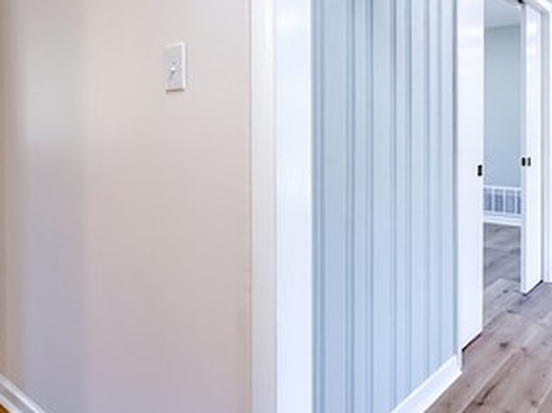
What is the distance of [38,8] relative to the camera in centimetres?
179

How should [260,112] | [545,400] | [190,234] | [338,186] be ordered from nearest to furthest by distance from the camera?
[260,112], [190,234], [338,186], [545,400]

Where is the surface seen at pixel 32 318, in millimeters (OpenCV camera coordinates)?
(-959, 419, 2013)

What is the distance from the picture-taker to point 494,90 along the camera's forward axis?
682 cm

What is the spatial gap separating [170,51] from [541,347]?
8.47 ft

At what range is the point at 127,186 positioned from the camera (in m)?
1.51

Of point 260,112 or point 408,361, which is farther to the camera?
point 408,361

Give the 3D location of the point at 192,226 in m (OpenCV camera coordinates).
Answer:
(-0.22, 0.04, 1.34)

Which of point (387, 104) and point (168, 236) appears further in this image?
point (387, 104)

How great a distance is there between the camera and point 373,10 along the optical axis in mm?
1730

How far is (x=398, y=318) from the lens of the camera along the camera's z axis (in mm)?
2052

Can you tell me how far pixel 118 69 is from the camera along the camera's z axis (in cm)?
147

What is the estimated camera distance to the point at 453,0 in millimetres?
2327

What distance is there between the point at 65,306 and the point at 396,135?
136 centimetres

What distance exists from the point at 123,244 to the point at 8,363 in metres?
1.07

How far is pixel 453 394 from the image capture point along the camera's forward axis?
2431 mm

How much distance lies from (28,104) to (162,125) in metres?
0.86

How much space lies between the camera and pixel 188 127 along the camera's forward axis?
130 cm

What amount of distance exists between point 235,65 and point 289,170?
29cm

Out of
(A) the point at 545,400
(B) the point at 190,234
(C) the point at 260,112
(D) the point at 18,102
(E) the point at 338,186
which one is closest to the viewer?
(C) the point at 260,112

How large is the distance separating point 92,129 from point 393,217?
113 cm

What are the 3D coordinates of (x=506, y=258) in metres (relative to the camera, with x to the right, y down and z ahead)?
(2.00, 0.40, 4.75)

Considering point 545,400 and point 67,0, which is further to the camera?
point 545,400
